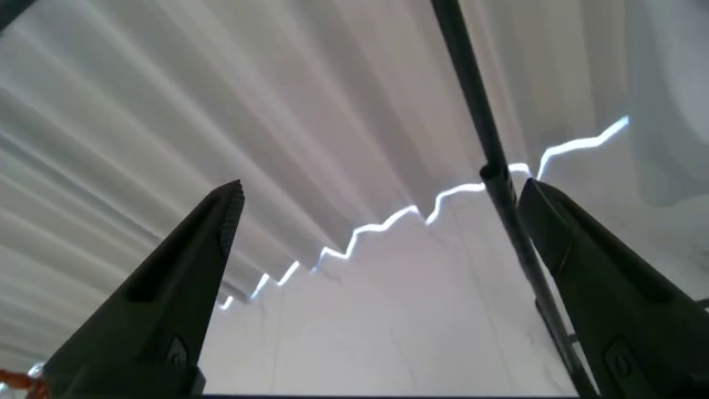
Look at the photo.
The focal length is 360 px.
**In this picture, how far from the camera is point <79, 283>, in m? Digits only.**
1.487

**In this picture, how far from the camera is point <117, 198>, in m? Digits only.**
1.220

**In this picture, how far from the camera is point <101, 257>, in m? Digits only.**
1.399

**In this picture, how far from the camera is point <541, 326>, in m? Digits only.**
0.945

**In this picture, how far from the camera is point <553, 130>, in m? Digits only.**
1.183

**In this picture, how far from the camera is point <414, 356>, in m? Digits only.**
1.066

